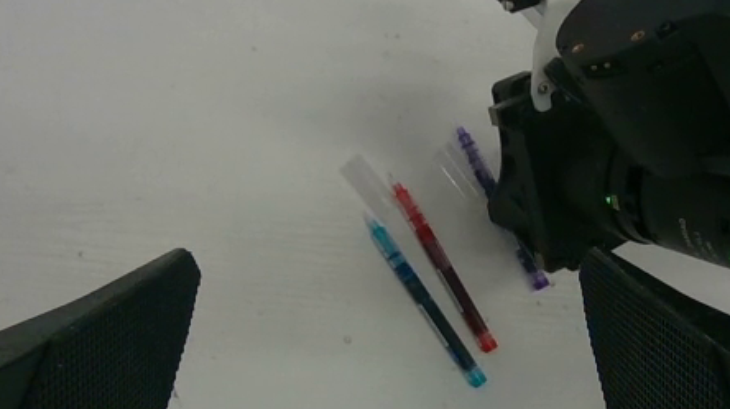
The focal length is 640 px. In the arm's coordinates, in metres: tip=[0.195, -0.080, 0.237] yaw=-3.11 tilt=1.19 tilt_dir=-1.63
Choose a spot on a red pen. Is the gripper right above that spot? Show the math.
Red pen: pixel (403, 199)
Spot straight below the gripper: (308, 366)
Error right in the picture: about 0.053 m
Error up in the picture: about 0.100 m
Picture right, in the arm's axes = (cos(yaw), sin(yaw)) = (cos(-3.11), sin(-3.11)) = (-1.000, -0.032)
Picture up, in the arm's axes = (-sin(yaw), cos(yaw)) = (0.032, -1.000)
Move = error right * picture right + error up * picture up = 0.053 * (-1.000, -0.032) + 0.100 * (0.032, -1.000) = (-0.050, -0.102) m
Goal = tip + move = (0.195, -0.080) + (-0.050, -0.102) = (0.145, -0.182) m
Distance to move = sqrt((-0.050)^2 + (-0.102)^2) = 0.114 m
Lined up (within 0.02 m)? 0.114 >= 0.02, so no
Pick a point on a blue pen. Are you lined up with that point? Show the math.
Blue pen: pixel (459, 352)
Spot straight below the gripper: (308, 366)
Error right in the picture: about 0.087 m
Error up in the picture: about 0.009 m
Picture right, in the arm's axes = (cos(yaw), sin(yaw)) = (cos(-3.11), sin(-3.11)) = (-1.000, -0.032)
Picture up, in the arm's axes = (-sin(yaw), cos(yaw)) = (0.032, -1.000)
Move = error right * picture right + error up * picture up = 0.087 * (-1.000, -0.032) + 0.009 * (0.032, -1.000) = (-0.087, -0.012) m
Goal = tip + move = (0.195, -0.080) + (-0.087, -0.012) = (0.108, -0.092) m
Distance to move = sqrt((-0.087)^2 + (-0.012)^2) = 0.088 m
Lined up (within 0.02 m)? 0.088 >= 0.02, so no
